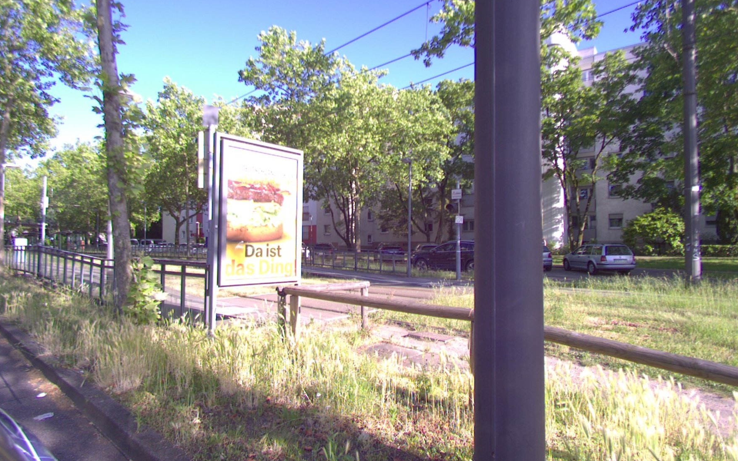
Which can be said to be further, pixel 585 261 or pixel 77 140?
pixel 77 140

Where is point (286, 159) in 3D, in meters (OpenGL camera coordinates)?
(-1.22, 1.02, -6.10)

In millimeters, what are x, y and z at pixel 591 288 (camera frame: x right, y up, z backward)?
(6611, -1676, -12601)

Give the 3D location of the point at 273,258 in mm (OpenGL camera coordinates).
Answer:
(-1363, -385, -5863)

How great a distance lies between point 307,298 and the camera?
33.7 feet

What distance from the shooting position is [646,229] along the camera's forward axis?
33.0m

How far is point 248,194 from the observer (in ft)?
18.4

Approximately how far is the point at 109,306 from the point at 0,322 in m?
1.73

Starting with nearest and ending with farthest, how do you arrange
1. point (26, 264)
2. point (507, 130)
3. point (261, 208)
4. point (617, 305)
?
point (507, 130), point (261, 208), point (617, 305), point (26, 264)

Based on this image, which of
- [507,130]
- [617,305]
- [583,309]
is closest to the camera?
[507,130]

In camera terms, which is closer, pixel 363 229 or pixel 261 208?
pixel 261 208

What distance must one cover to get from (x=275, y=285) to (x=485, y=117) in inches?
175

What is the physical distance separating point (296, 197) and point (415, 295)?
19.8 feet

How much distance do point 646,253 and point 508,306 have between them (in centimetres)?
3044

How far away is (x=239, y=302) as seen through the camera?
9.47 metres

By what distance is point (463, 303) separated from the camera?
352 inches

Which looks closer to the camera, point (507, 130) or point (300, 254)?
point (507, 130)

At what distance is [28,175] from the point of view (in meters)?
62.3

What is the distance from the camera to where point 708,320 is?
644cm

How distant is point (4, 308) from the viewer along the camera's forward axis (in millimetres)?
7994

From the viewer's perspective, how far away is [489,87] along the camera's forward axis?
6.69ft

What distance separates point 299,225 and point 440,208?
38.7 metres

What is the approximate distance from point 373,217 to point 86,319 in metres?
41.8
